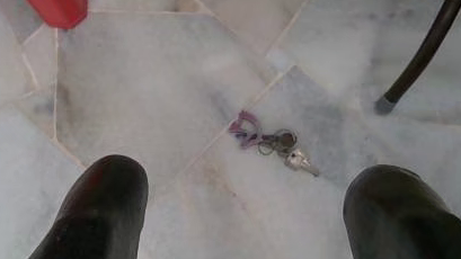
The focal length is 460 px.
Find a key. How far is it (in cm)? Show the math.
Pixel: (297, 161)
Edges: (288, 154), (318, 174)
Apparent size = √((318 − 288)² + (174 − 154)²) = 36 px
Physical size ≈ 5.4 cm
Depth = focal length × physical size ÷ apparent size = 460 × 5.4 ÷ 36 = 69.0 cm
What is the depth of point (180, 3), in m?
0.733
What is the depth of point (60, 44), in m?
0.722
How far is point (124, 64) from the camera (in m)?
0.717
